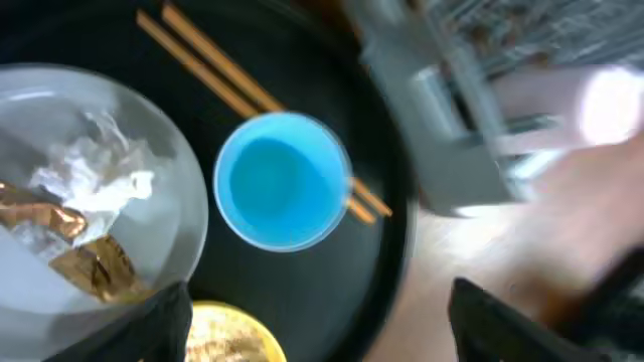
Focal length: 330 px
> Would the gold wrapper be in the half of this photo touching the neighbouring image if the neighbour went on the left?
1) yes 2) no
1)
> Would a leftward sideways sweep of the gripper, in the camera's view, be the direction that could clip the gold wrapper?
1) yes 2) no
1)
> Bucketing x into two bins where bin 0 is the right half, which does the part of the grey plate at <172, 132> fall in, column 1 or column 0?
1) column 0 2) column 1
2)
> If I nudge the white tissue horizontally to decrease its separation from the gripper, does it move right or left?
1) right 2) left
1)
> Which has less clearance from the photo's bottom edge, the gold wrapper or the white tissue?
1) the gold wrapper 2) the white tissue
1)
> Someone sharing the camera's viewpoint is told to glance toward the white tissue. With 12 o'clock straight ahead, should they glance nearer 9 o'clock or 3 o'clock?
1) 9 o'clock 2) 3 o'clock
1)
